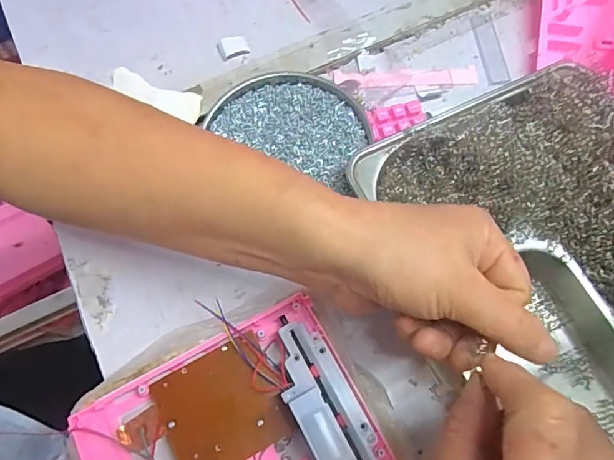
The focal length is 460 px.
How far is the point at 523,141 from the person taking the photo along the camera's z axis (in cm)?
31.9

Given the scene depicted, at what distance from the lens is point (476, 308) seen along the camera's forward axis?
205 mm

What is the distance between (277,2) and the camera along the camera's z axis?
43.5cm

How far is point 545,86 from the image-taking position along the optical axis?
13.79 inches

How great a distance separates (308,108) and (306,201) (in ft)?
0.619

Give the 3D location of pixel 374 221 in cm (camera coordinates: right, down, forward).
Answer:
(3.1, -0.4, 21.4)

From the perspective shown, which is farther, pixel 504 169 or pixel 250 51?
pixel 250 51

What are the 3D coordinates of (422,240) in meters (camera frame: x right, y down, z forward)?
(0.052, 0.005, 0.209)

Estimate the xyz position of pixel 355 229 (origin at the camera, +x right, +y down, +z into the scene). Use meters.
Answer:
(0.022, 0.000, 0.214)

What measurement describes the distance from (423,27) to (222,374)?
1.142 ft

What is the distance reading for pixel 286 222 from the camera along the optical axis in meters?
0.218

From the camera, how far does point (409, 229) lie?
0.697 feet

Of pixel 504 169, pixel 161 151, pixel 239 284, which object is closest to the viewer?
pixel 161 151

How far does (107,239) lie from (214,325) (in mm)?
126

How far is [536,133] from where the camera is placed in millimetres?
323

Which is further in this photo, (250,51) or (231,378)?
(250,51)

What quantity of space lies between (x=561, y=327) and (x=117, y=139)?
31.5cm

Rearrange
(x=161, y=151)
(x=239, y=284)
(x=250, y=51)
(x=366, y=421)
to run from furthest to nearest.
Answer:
1. (x=250, y=51)
2. (x=239, y=284)
3. (x=366, y=421)
4. (x=161, y=151)

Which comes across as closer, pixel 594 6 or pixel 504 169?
pixel 504 169

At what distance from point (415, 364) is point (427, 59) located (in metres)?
0.267

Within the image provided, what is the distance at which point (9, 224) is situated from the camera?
0.778m

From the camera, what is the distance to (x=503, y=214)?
31.7 centimetres

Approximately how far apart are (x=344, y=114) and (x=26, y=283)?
63.0 cm
